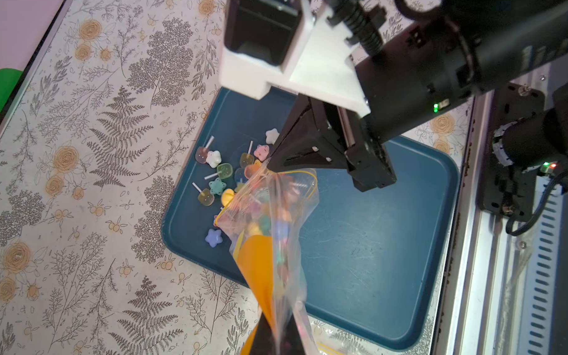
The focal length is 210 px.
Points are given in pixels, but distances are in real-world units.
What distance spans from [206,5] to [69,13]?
0.792ft

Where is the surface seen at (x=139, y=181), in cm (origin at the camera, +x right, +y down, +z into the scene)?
(-22.0, 0.6, 31.3)

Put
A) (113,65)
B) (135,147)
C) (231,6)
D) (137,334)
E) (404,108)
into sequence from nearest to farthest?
(231,6) → (404,108) → (137,334) → (135,147) → (113,65)

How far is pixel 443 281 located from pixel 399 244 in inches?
2.98

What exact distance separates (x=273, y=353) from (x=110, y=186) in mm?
363

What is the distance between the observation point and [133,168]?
0.317 meters

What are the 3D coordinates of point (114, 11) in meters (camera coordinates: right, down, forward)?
(-0.296, -0.272, 0.367)

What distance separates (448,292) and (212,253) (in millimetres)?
335

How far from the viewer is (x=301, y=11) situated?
0.088m

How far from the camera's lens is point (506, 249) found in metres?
0.301

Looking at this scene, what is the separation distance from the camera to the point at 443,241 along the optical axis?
29.7 centimetres

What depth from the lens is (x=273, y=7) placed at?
85mm

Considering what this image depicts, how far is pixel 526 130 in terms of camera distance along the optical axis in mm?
288

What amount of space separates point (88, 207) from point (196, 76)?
0.821 ft

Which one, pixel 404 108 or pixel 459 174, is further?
pixel 459 174

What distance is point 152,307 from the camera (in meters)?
0.281

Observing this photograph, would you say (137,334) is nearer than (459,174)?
Yes

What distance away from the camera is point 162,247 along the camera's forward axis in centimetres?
29.6

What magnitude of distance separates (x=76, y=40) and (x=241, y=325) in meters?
0.512

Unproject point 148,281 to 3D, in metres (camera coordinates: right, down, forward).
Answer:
(-0.193, 0.138, 0.287)

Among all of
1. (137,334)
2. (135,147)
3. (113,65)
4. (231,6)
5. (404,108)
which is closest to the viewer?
(231,6)

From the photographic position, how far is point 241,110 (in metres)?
0.332
